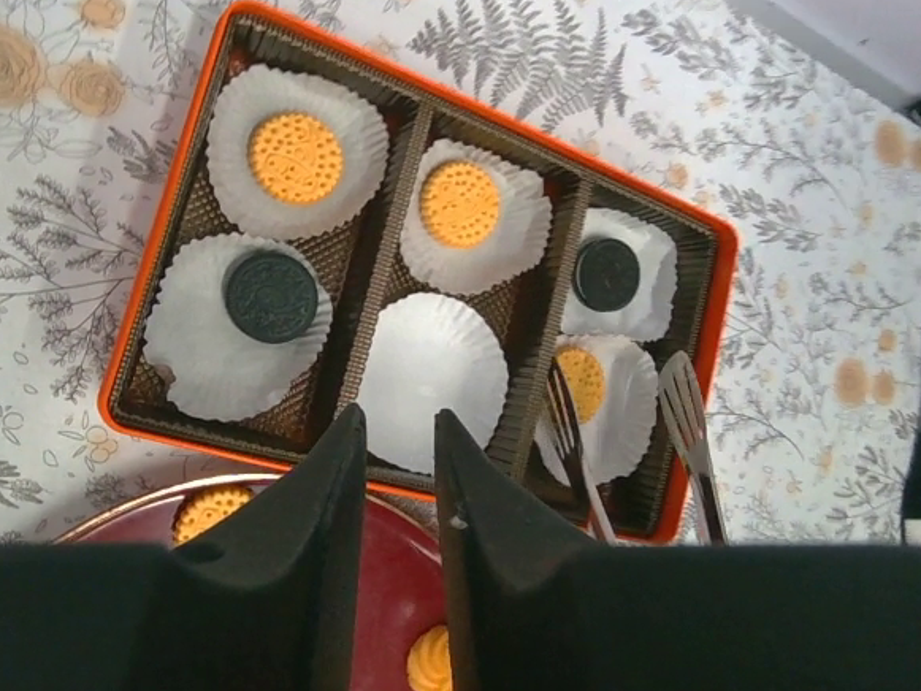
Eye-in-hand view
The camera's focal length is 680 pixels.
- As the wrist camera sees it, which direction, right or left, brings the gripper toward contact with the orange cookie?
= right
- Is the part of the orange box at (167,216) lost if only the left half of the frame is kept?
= no
